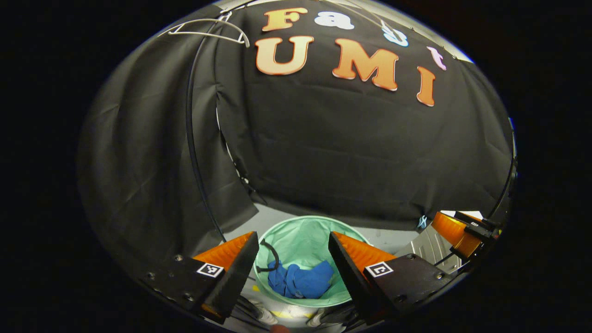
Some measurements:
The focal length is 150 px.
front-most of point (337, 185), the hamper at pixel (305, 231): The hamper at pixel (305, 231)
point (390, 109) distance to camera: 593 mm
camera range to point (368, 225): 986 mm
